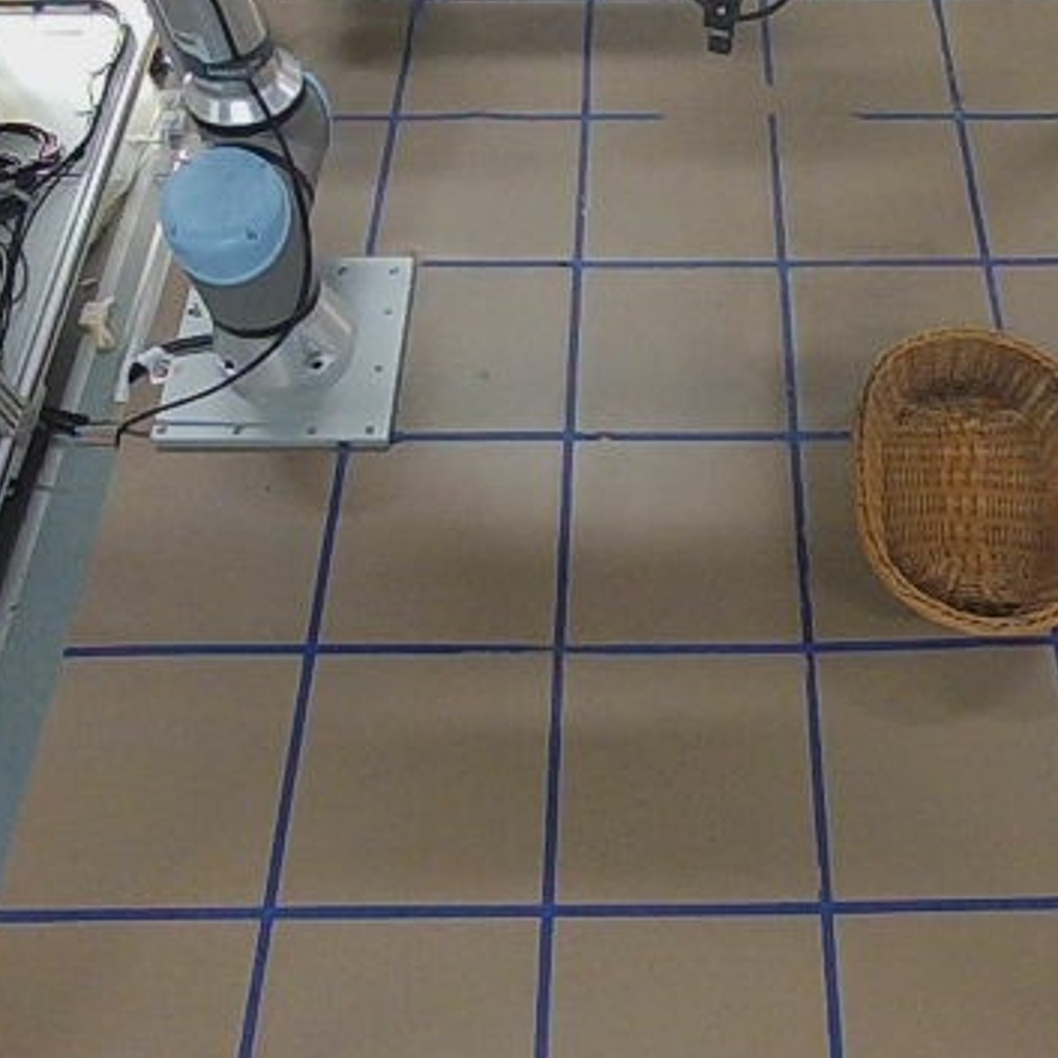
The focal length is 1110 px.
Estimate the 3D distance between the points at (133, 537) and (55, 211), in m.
1.438
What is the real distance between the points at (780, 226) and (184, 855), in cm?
92.0
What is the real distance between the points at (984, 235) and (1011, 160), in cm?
13.9
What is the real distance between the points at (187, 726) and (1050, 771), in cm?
79.5
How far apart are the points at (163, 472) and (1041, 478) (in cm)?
91.2
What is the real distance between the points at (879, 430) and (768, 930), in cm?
50.1
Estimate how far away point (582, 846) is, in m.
0.973
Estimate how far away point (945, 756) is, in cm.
100.9
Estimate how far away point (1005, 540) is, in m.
1.098
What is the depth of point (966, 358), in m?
1.172
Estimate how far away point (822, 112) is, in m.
1.421
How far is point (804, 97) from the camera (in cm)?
144.0
